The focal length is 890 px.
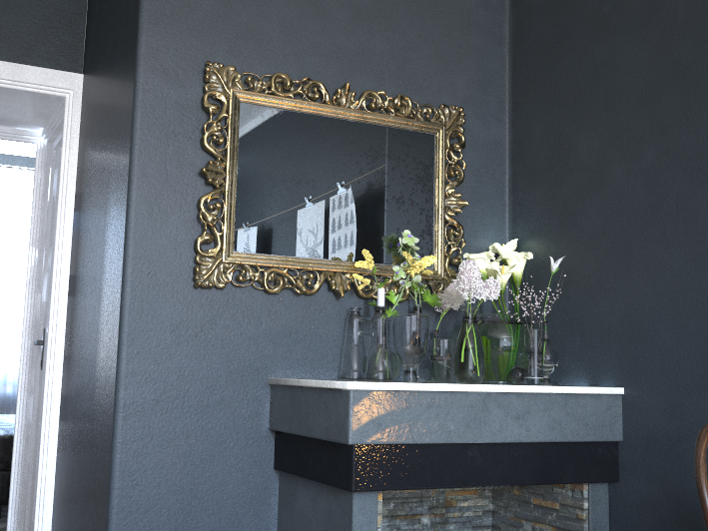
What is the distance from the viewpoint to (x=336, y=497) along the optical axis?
102 inches

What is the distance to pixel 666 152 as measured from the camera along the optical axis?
280cm

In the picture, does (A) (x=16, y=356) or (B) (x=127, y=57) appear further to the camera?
(A) (x=16, y=356)

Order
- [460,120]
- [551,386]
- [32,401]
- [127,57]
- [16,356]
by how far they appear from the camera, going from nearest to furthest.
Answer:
[551,386] → [127,57] → [460,120] → [32,401] → [16,356]

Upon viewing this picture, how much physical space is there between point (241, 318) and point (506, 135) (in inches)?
53.0

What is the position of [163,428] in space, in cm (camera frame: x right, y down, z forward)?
(-61, 52, 282)

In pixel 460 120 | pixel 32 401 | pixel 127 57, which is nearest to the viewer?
pixel 127 57

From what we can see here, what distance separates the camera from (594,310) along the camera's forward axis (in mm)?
3039

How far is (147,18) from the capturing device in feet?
9.59

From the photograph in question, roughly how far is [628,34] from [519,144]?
2.12 ft

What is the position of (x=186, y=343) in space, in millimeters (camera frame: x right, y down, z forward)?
(-546, 255, 2879)

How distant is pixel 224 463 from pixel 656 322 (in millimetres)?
1451

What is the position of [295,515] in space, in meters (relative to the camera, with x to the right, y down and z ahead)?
(-0.19, 0.80, 2.84)

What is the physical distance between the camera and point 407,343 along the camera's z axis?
9.86 feet

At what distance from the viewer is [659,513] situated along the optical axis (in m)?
2.72

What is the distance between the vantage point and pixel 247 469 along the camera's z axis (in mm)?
2932

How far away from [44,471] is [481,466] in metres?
1.98

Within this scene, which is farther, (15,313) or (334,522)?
(15,313)

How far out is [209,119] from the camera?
2943 millimetres

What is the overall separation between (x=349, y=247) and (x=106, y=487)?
3.74 ft

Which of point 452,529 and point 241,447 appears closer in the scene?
point 241,447

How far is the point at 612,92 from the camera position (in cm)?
304

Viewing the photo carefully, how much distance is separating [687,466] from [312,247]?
4.53 feet
